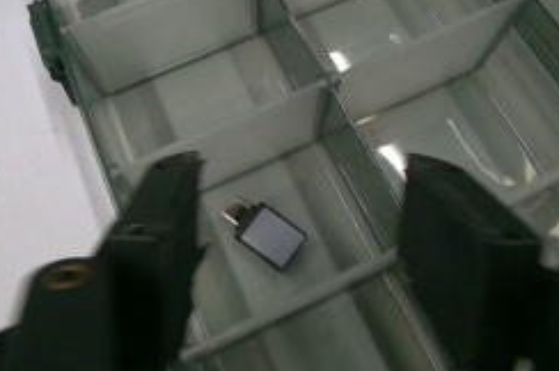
The small grey USB-C adapter measures 1.4 cm across.
The small grey USB-C adapter is at a depth of 15.6 cm.
The actual length of the small grey USB-C adapter is close to 2.7 cm.
